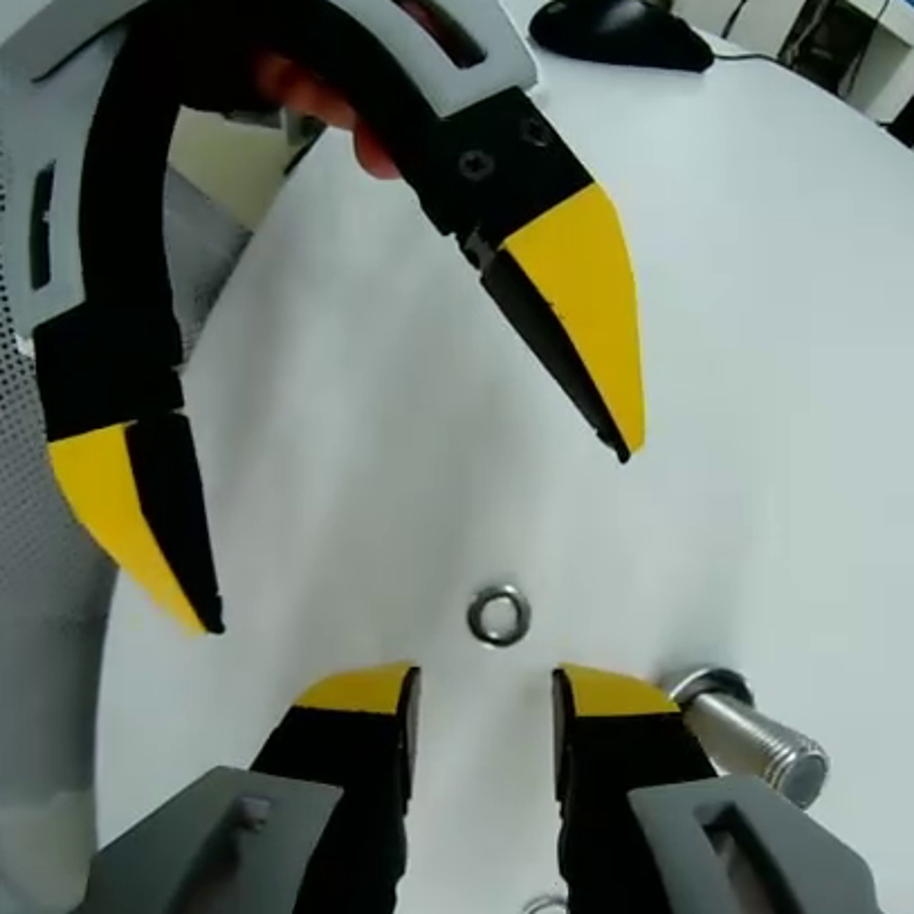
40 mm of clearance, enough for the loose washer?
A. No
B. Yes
B.
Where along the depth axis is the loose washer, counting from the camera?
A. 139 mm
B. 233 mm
A.
